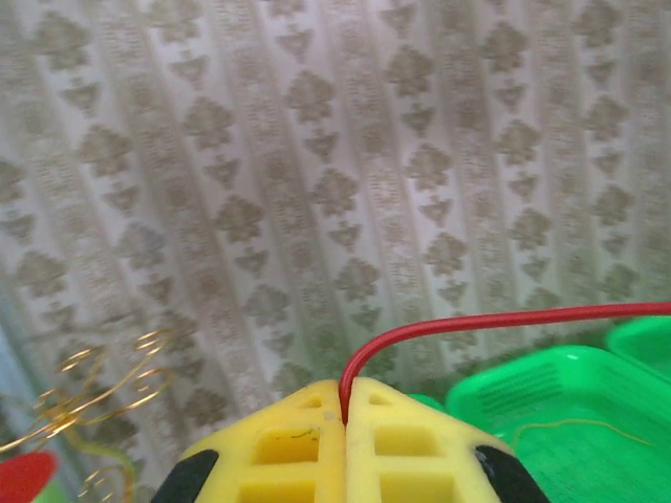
1. From the camera's point of view, is pixel x=356, y=28 more than 80 cm away? Return a boolean.
False
2. I'd like the distance from the camera to pixel x=298, y=192. [centimetres] Answer in a sentence.
That's 57.9 cm.
3. Say the depth of pixel x=200, y=178. [centimetres] Tell me briefly.
Depth: 55.8 cm.
